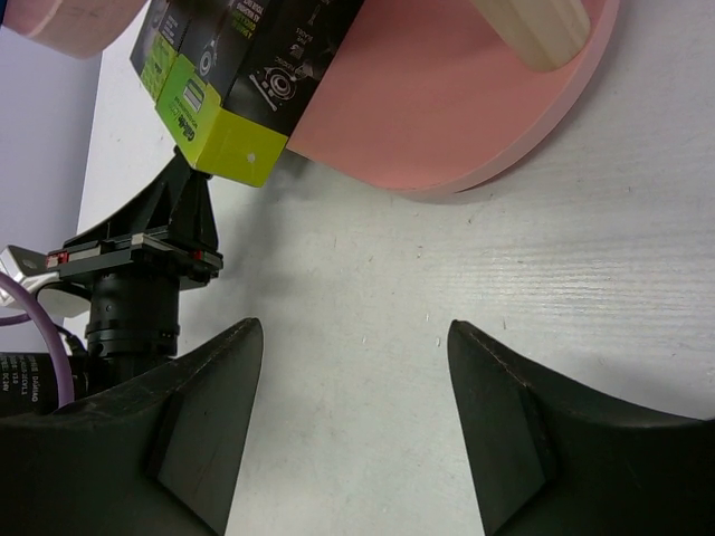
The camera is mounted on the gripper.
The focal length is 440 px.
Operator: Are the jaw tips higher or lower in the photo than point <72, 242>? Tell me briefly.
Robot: The jaw tips are lower in the photo.
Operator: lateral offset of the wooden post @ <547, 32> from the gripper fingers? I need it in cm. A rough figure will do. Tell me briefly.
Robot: Best guess: 8 cm right.
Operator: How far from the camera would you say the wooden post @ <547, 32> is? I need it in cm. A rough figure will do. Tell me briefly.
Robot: 17 cm from the camera.
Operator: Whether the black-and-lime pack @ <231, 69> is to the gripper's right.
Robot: Nope.
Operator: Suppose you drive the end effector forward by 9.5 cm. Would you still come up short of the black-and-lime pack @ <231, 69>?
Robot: Yep.
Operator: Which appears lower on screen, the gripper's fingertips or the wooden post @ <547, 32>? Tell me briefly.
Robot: In the frame, the gripper's fingertips appear lower than the wooden post @ <547, 32>.
